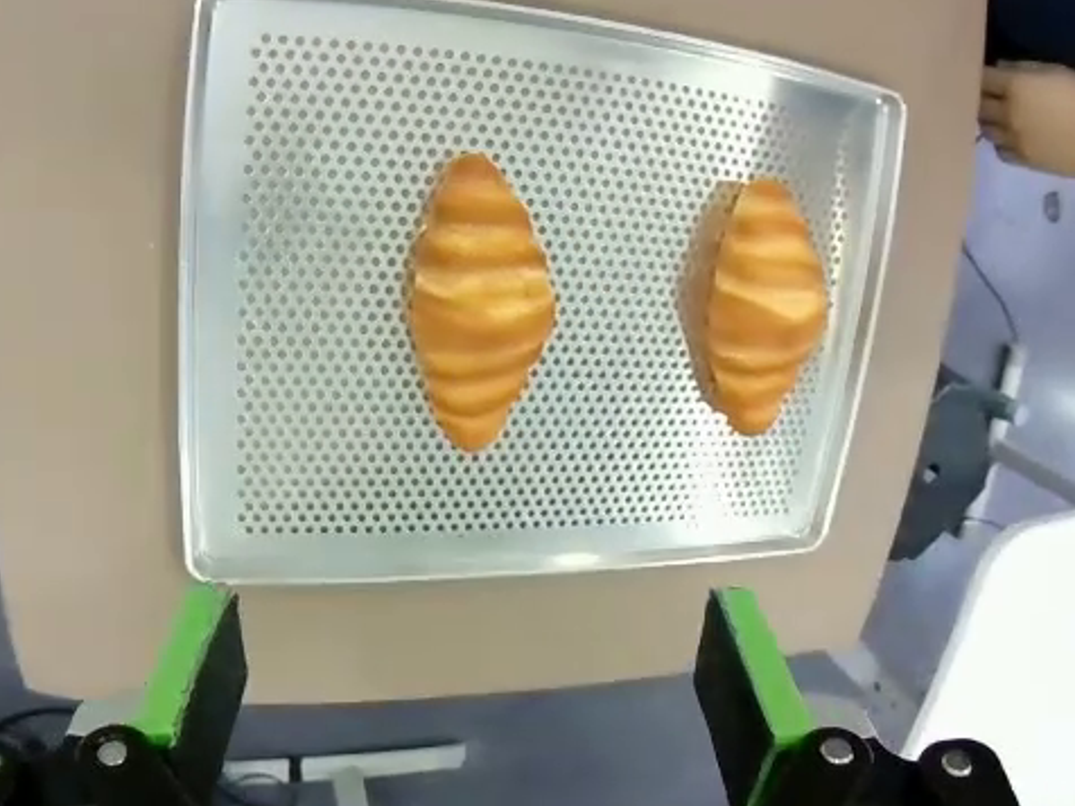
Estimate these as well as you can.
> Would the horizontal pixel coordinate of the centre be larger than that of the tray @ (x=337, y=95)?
Yes
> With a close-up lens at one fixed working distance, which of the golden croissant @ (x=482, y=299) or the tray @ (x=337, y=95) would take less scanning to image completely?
The golden croissant
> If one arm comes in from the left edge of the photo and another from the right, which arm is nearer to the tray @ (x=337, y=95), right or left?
Left
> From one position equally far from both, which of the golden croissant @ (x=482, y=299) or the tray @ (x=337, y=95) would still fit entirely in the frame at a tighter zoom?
The golden croissant
